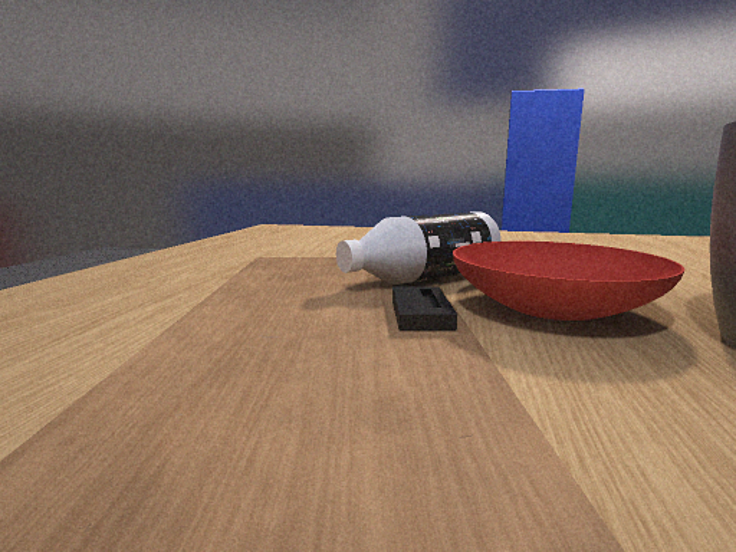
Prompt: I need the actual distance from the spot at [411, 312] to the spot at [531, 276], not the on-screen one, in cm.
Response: 8.4

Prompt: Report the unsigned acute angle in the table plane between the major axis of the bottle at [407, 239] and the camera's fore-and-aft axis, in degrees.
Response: 56

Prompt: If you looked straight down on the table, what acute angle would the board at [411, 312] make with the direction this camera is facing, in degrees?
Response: 1

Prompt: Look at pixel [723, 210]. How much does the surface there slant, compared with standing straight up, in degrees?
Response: 4

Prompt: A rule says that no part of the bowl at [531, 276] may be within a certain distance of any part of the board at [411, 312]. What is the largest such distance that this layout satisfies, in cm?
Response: 2.2

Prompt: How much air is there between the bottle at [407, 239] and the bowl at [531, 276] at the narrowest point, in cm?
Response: 1.7

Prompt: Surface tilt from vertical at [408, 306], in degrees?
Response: 89

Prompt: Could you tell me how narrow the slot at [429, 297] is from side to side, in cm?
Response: 1.0

